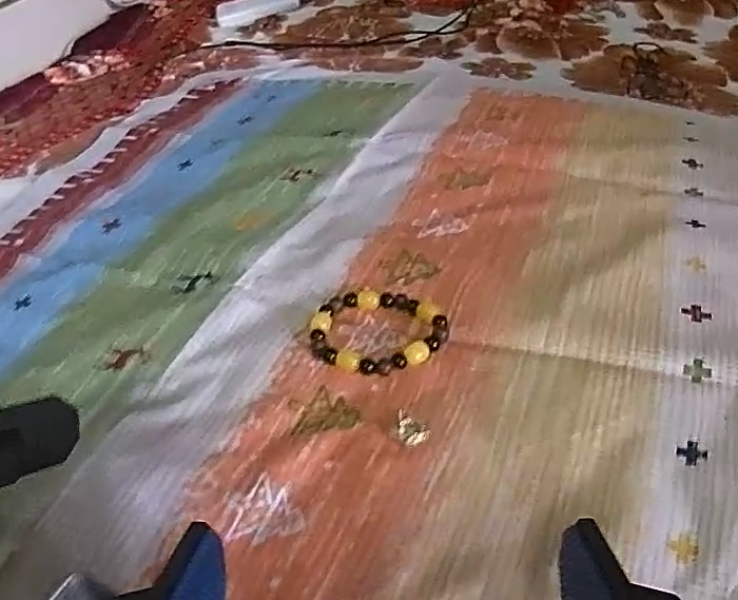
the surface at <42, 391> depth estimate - 0.370 m
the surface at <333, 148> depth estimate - 0.602 m
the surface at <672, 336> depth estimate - 0.353 m
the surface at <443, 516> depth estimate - 0.281 m
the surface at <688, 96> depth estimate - 0.672 m
